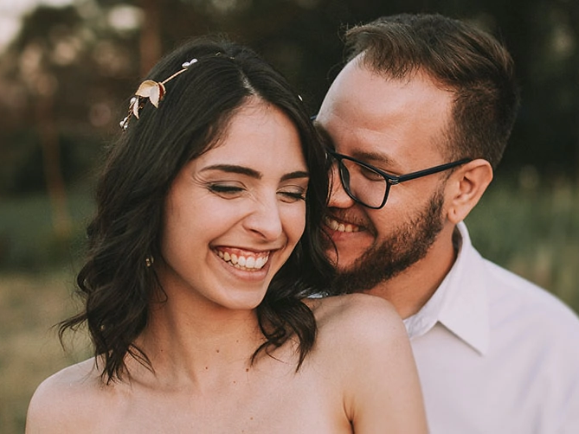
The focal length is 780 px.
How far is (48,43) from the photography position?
12403 mm

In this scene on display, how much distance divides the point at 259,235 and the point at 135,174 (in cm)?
38

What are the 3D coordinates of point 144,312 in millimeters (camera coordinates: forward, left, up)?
(2401, 442, -293)

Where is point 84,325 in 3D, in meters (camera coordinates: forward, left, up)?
(2.47, 0.64, -0.34)

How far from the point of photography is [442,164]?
2.85 meters

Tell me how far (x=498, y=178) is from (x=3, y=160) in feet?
29.9

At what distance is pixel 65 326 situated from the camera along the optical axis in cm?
235

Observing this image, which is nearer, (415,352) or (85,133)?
(415,352)

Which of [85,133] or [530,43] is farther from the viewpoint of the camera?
[85,133]

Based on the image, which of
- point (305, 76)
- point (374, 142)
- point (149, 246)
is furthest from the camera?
point (305, 76)

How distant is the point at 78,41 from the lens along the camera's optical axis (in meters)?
12.8

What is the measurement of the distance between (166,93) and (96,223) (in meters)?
0.46

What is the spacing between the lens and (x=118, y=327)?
231cm

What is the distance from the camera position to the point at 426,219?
280 cm

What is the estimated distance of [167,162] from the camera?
80.4 inches

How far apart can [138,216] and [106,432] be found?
2.07 feet

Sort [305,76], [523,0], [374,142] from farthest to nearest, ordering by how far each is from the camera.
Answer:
[305,76]
[523,0]
[374,142]

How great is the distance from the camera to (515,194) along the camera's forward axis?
816 centimetres

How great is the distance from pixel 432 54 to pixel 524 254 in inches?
151

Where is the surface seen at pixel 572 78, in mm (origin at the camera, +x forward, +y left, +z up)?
(11915, -4406, 2164)

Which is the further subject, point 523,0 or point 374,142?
point 523,0

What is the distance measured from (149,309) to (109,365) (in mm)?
208

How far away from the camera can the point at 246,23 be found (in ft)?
43.4
